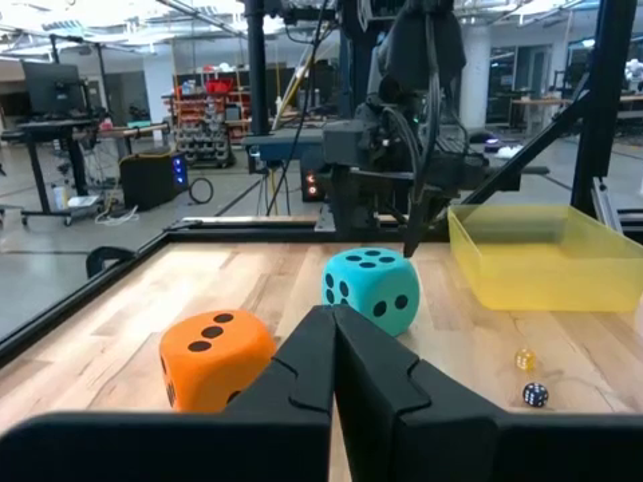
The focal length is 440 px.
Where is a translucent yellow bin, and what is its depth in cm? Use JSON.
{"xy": [582, 279], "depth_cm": 48.6}
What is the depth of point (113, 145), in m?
5.360
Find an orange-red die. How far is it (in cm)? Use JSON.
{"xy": [216, 348], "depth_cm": 31.6}
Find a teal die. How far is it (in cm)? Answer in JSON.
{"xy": [371, 283], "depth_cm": 43.1}
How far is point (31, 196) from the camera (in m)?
5.129
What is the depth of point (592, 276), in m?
0.484
